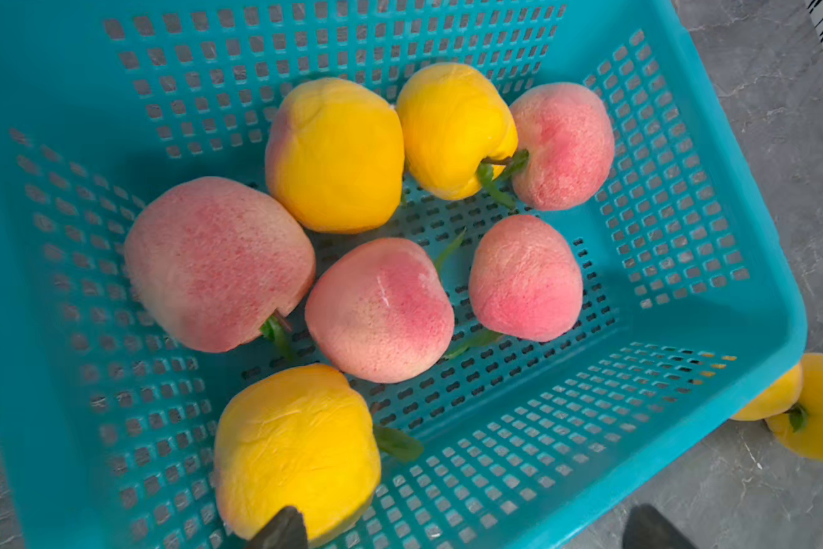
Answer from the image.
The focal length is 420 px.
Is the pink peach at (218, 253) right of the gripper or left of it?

Left

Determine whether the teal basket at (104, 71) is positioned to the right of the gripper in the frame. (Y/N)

N

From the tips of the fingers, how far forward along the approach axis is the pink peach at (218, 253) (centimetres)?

Approx. 9.7 cm

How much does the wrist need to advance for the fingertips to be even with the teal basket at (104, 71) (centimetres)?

Approx. 13.4 cm

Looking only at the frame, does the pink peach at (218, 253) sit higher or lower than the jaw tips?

Higher

